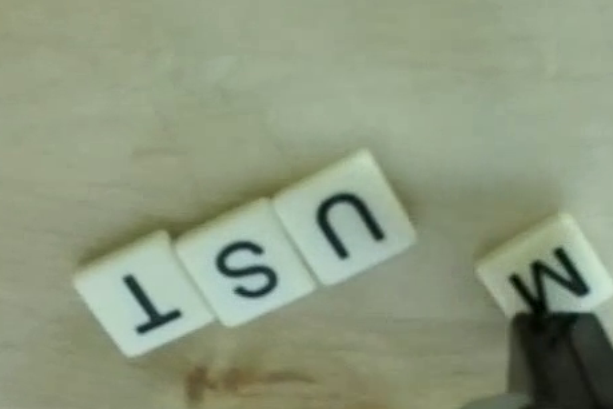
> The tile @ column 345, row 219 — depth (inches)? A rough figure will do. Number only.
6
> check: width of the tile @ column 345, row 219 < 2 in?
yes
